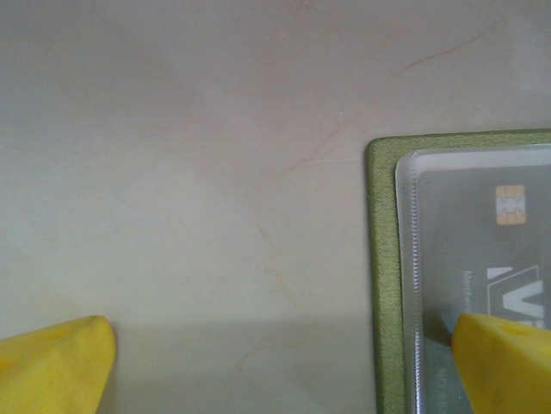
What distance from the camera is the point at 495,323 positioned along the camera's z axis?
82 mm

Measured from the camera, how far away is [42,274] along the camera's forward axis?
3.75 inches

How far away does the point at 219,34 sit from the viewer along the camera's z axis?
0.10 m

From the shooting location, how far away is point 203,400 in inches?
3.88

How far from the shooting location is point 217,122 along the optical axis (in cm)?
9.8

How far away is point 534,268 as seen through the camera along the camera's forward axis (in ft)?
0.32

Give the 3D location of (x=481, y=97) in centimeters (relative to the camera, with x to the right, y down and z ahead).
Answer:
(6.4, -3.4, 10.4)

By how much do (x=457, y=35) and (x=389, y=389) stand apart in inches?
4.29

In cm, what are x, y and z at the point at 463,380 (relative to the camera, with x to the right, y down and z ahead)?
(5.0, 4.6, 8.9)

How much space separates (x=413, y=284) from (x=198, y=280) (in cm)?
6.3

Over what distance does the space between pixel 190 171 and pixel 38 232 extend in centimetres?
4.6

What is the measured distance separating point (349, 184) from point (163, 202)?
5.5 centimetres

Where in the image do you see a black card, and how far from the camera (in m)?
(482, 259), 0.097 m

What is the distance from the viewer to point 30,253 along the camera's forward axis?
0.311ft

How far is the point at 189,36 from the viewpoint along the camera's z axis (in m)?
0.10
